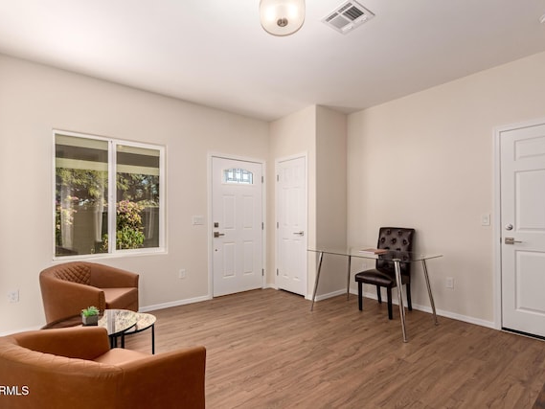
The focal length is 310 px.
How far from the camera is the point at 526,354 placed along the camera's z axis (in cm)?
269

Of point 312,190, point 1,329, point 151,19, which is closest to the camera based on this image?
point 151,19

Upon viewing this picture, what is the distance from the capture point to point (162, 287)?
3.99 metres

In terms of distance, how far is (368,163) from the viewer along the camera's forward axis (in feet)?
15.0

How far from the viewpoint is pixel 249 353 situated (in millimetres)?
2722

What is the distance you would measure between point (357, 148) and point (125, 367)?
13.9ft

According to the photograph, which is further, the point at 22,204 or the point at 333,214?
the point at 333,214

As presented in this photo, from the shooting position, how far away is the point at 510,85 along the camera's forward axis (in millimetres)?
3238

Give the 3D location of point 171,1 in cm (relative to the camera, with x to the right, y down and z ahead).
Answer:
(-74, -150, 227)

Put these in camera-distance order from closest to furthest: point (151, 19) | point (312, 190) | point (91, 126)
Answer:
point (151, 19) < point (91, 126) < point (312, 190)

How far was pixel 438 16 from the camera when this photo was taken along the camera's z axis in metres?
2.47

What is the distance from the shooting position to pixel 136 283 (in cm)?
330

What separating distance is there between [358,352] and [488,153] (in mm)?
2511

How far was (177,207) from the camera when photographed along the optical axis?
13.7ft

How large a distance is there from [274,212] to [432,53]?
3035mm

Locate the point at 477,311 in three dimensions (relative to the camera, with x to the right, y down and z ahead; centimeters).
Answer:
(225, 118, 344)

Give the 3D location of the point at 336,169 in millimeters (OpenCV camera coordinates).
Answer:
(964, -536, 4678)

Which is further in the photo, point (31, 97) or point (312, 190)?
point (312, 190)

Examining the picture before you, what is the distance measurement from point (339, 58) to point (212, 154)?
2.20 meters

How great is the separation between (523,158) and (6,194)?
516 cm

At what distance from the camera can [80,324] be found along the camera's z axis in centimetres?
231

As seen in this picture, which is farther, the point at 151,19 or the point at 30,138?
the point at 30,138

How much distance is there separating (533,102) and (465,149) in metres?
0.71
